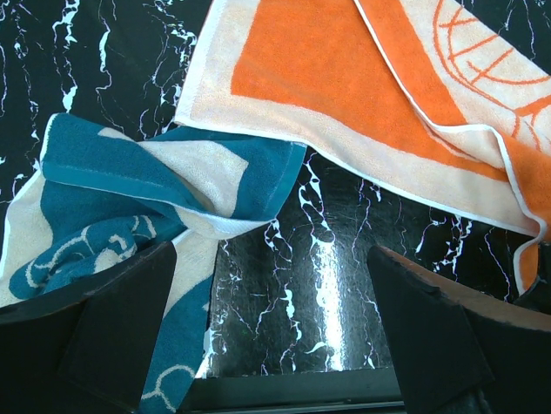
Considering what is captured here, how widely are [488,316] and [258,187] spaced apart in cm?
29.3

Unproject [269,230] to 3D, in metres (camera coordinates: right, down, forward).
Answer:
(-0.006, 0.025, 0.360)

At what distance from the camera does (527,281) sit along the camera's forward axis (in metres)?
0.361

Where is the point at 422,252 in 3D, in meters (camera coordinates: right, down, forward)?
(0.159, 0.049, 0.363)

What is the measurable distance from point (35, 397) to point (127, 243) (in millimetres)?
247

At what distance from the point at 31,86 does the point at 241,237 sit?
0.930 feet

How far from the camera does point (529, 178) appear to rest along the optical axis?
1.169 ft

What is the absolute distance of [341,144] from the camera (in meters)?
0.360

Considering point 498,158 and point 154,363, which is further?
point 498,158

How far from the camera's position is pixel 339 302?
0.354m

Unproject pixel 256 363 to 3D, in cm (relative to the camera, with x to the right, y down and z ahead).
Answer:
(-2.0, 16.0, 34.3)

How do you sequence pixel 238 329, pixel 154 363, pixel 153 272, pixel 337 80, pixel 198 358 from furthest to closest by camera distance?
pixel 337 80 > pixel 238 329 > pixel 198 358 > pixel 154 363 > pixel 153 272

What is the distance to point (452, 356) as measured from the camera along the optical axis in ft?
0.267

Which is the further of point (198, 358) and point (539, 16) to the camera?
point (539, 16)

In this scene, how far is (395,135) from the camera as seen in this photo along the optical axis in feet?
1.220

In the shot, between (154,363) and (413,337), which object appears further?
(154,363)

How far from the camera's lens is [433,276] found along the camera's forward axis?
10.4 centimetres

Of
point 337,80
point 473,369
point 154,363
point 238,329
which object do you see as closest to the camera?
point 473,369

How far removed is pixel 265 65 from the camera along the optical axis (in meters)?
0.374

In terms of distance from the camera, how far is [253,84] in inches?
14.53

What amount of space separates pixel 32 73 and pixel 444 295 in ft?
1.489

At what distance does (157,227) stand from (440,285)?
0.917 ft

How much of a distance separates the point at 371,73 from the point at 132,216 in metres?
0.294
